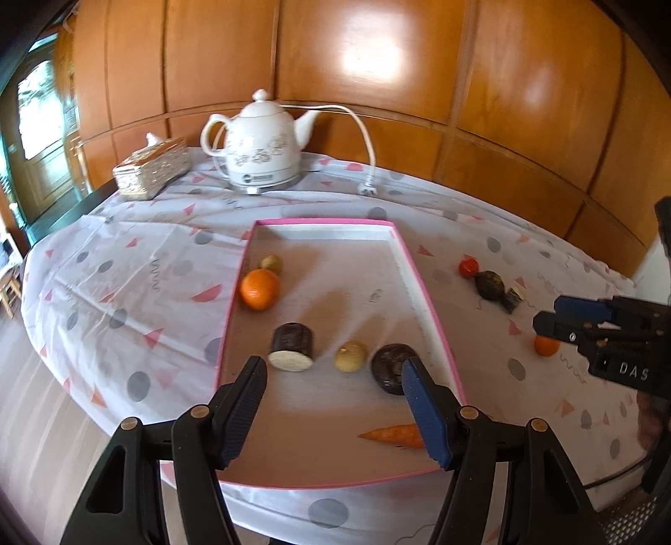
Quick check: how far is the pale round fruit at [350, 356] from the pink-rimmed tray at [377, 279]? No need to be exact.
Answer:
12 centimetres.
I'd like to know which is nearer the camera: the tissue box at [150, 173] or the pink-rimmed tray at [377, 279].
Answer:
The pink-rimmed tray.
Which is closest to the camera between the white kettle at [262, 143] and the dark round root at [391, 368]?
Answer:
The dark round root.
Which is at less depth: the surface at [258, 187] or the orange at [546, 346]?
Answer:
The orange at [546, 346].
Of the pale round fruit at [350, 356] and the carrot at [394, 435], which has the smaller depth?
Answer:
The carrot.
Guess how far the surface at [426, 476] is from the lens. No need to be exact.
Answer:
15 centimetres.
